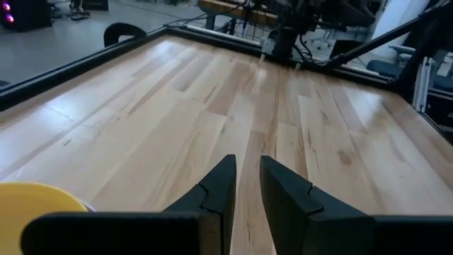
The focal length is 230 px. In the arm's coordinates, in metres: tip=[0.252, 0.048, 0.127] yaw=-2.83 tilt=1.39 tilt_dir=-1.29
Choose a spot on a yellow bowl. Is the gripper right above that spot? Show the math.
Yellow bowl: pixel (30, 199)
Where the gripper would land: below the image
Error right in the image ≈ -0.131 m
Error up in the image ≈ 0.022 m
Image right, in the arm's axes = (cos(yaw), sin(yaw)) = (cos(-2.83), sin(-2.83)) = (-0.952, -0.307)
Image up, in the arm's axes = (-sin(yaw), cos(yaw)) = (0.307, -0.952)
Move = error right · image right + error up · image up = -0.131 · (-0.952, -0.307) + 0.022 · (0.307, -0.952) = (0.131, 0.019) m
New position = tip + move = (0.252, 0.048) + (0.131, 0.019) = (0.383, 0.067) m
Distance to move = √(0.131² + 0.019²) = 0.132 m
Lined up (within 0.02 m)? 0.132 ≥ 0.02, so no
